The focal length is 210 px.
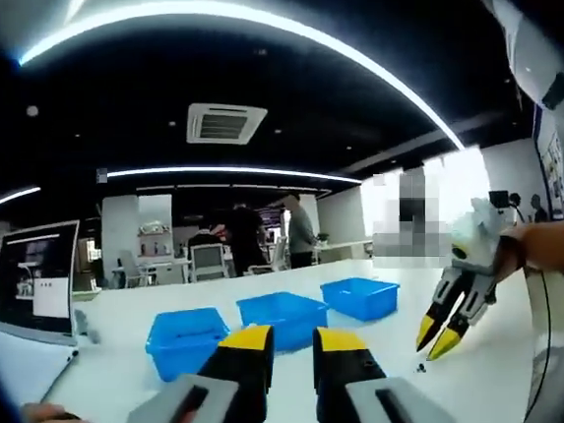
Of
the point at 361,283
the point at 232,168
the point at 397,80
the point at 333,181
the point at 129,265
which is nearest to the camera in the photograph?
the point at 361,283

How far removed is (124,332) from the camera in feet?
0.970

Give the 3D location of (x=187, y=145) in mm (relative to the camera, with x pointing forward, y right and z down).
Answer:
(2884, -1460, -1065)

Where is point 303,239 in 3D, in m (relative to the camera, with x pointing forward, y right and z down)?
(2.816, 0.297, 0.383)

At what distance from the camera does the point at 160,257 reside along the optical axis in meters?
3.280

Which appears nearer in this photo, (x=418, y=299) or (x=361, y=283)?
(x=418, y=299)

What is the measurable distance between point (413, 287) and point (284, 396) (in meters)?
0.502

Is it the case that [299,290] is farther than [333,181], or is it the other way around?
[333,181]

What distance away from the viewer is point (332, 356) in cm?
6.8

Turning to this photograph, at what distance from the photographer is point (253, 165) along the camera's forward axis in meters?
4.098

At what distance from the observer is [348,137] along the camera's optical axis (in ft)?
11.122

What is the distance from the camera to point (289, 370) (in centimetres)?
21.0

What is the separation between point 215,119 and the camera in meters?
2.277

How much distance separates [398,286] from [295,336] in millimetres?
249

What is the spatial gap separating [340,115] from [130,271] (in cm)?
348.3

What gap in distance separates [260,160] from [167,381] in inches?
156.84

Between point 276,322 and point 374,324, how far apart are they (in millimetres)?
190

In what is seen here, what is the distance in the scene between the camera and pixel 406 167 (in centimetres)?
450.0

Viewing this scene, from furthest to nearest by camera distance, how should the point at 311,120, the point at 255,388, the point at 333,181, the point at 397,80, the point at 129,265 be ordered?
1. the point at 333,181
2. the point at 311,120
3. the point at 129,265
4. the point at 397,80
5. the point at 255,388

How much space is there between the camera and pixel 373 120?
111.95 inches

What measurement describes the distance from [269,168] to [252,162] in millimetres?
392

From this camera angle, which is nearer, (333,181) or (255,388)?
(255,388)

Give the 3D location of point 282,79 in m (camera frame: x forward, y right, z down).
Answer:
(1.948, 0.002, -1.464)
